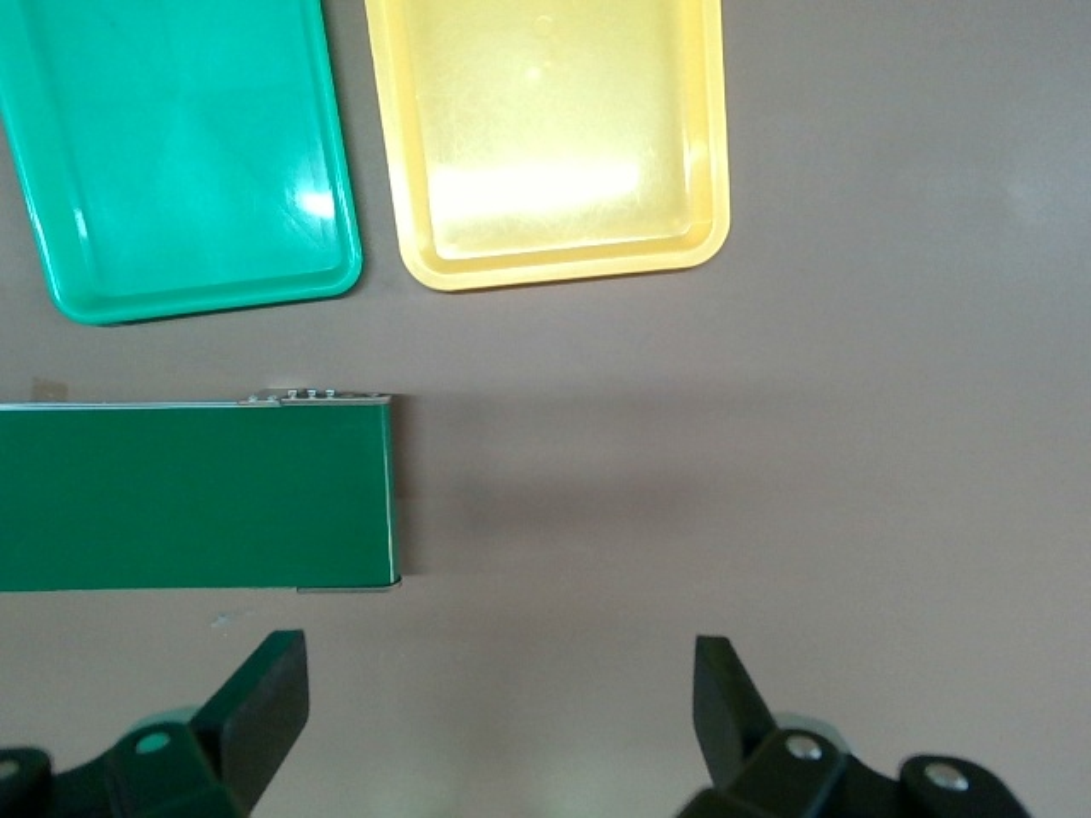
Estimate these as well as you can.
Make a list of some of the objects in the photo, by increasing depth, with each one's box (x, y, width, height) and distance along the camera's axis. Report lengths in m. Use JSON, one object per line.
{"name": "green box", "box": [0, 390, 399, 201], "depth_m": 0.516}
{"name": "green plastic tray", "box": [0, 0, 361, 324], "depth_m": 0.527}
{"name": "yellow plastic tray", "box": [365, 0, 365, 290], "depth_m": 0.531}

